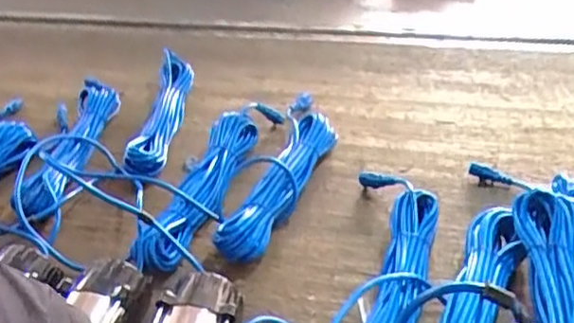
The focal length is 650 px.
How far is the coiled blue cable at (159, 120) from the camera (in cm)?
119.1
